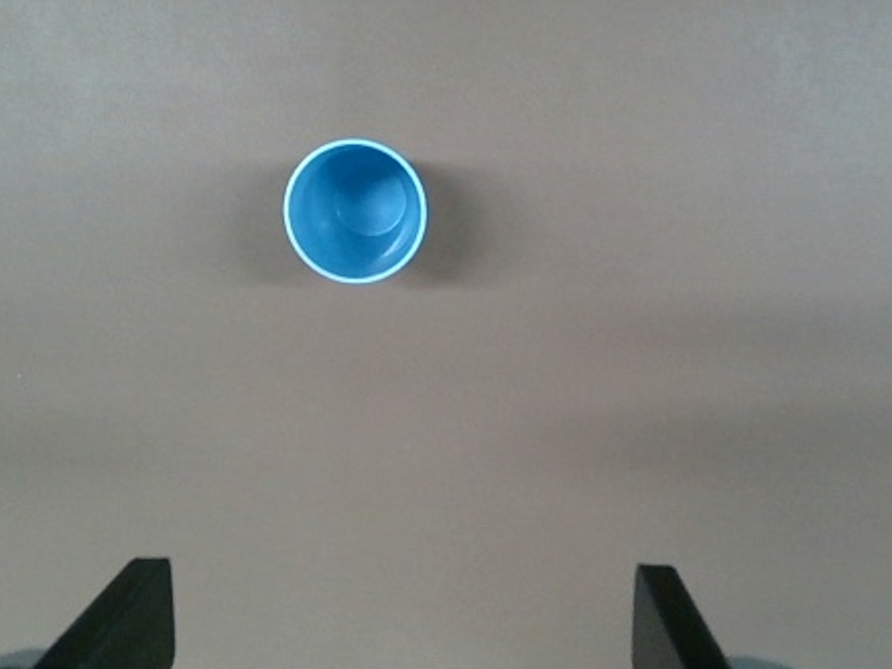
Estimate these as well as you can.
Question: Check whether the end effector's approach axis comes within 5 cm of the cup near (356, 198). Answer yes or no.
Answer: no

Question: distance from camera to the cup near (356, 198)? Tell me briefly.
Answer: About 53.4 cm.

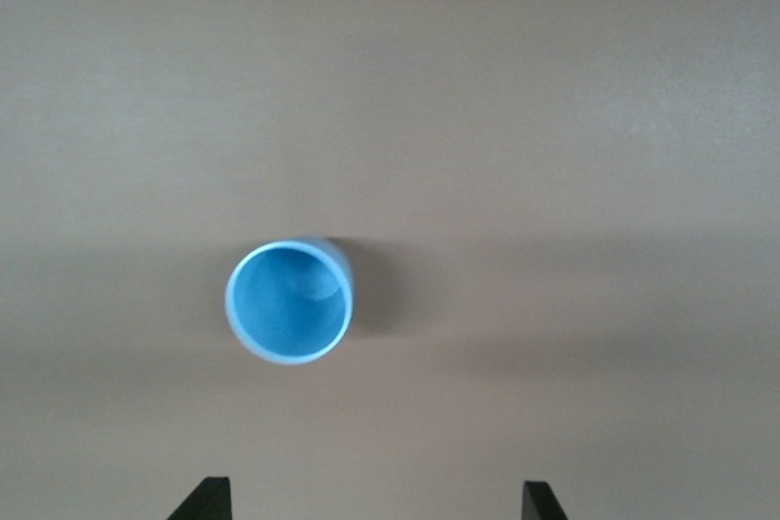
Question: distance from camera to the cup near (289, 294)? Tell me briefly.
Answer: About 41.3 cm.

